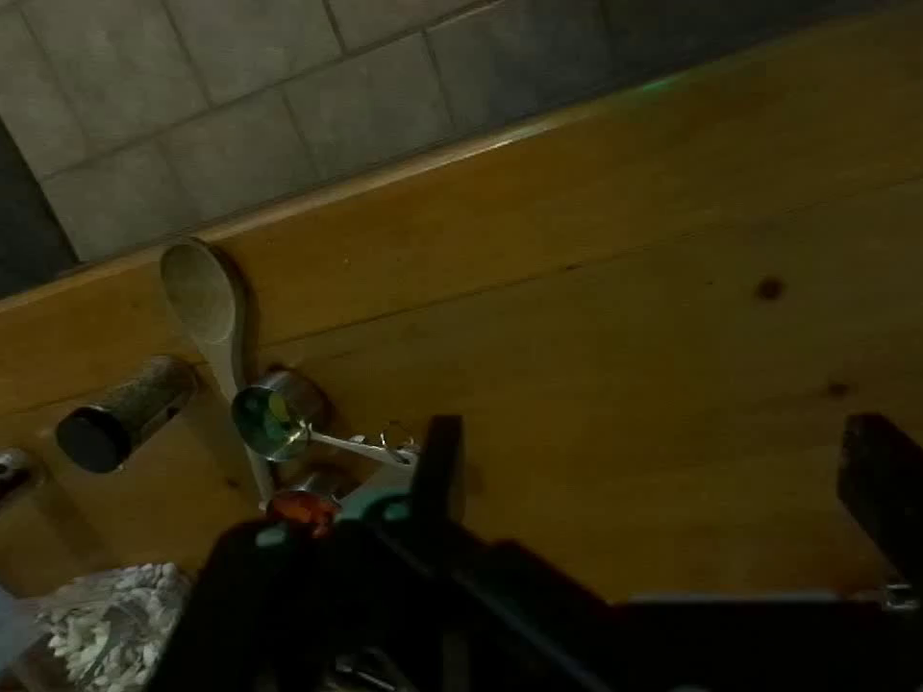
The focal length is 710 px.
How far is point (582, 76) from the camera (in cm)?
101.4
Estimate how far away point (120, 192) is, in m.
1.261
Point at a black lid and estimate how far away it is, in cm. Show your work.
Location: (90, 433)
Edge pixels: (69, 415), (120, 465)
Apparent size = √((120 - 69)² + (465 - 415)²) = 71 px
Actual size ≈ 4.7 cm
Depth = focal length · actual size / apparent size = 710 · 4.7 / 71 = 47.0 cm
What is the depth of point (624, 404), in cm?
45.2
